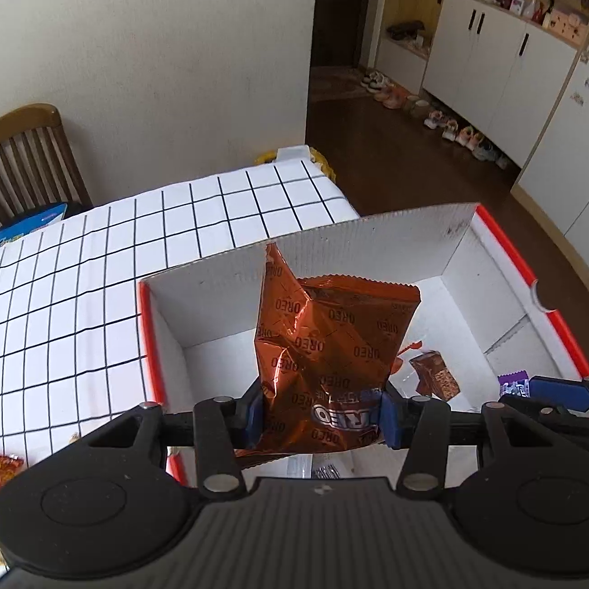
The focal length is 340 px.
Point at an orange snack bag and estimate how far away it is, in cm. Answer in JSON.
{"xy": [329, 336], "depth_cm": 12.4}
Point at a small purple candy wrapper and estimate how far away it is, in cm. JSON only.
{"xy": [515, 383], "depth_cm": 19.4}
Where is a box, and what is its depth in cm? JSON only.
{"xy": [480, 311], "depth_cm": 29.9}
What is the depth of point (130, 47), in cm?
61.8
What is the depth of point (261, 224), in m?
0.369
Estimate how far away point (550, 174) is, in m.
1.347
